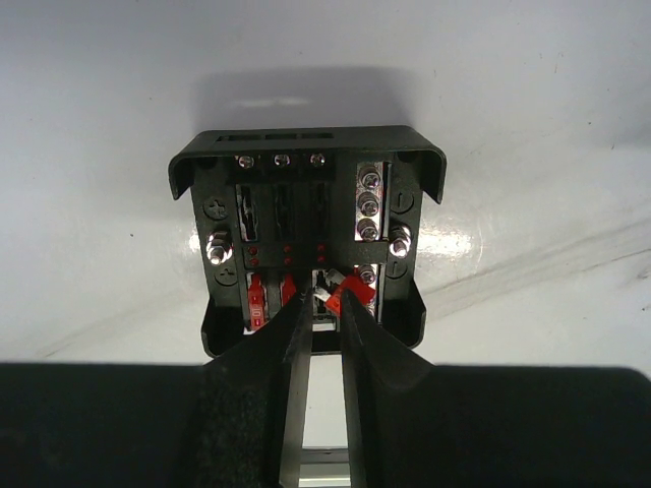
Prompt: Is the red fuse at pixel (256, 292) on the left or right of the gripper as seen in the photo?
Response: Left.

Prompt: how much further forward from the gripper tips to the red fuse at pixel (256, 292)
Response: Approximately 0.6 centimeters.

